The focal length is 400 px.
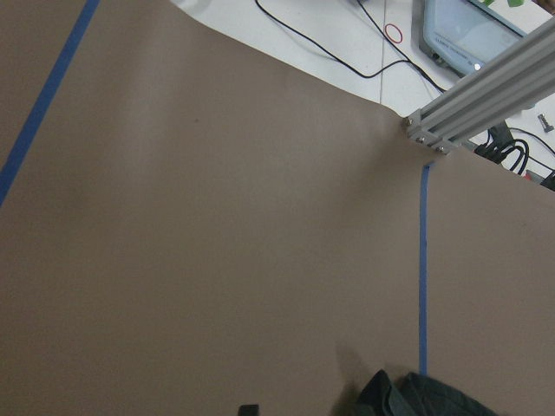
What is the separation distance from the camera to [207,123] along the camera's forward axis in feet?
1.263

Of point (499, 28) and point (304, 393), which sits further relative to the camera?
point (499, 28)

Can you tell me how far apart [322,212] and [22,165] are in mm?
261

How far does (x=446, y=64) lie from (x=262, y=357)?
67.1 centimetres

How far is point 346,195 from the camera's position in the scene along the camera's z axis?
42.9 cm

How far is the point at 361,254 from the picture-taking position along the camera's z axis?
410mm

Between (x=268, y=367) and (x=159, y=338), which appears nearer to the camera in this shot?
(x=159, y=338)

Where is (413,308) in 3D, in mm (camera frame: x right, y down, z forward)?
(140, 101, 418)

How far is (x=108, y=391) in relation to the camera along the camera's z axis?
0.924 ft

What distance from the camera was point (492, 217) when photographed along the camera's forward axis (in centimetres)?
52.5

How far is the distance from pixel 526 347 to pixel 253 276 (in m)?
0.348

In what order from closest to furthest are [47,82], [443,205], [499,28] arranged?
1. [47,82]
2. [443,205]
3. [499,28]

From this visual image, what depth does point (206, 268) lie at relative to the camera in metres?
0.340

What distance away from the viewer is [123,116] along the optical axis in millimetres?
350

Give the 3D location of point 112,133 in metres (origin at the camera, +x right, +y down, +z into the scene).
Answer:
(-0.140, -0.065, 0.341)

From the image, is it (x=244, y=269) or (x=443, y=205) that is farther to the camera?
(x=443, y=205)

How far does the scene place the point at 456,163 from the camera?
1.723 feet

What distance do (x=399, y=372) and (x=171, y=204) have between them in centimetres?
26.7

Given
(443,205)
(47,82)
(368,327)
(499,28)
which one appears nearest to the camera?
(47,82)

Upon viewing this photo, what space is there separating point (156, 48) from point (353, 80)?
1.191ft

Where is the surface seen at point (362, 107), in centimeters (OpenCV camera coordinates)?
(10.0, -12.3, 48.2)

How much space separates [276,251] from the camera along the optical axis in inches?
14.60

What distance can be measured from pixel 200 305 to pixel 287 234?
0.105 m
